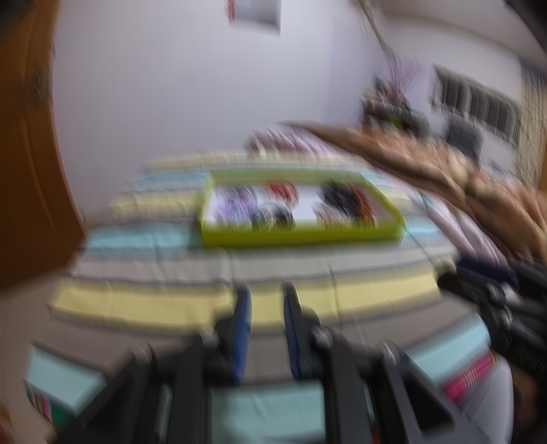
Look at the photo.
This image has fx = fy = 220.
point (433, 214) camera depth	499 mm
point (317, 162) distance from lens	544 mm
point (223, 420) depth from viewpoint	105 mm
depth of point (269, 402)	121 mm
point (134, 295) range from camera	187 mm
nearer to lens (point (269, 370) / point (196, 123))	Point (269, 370)
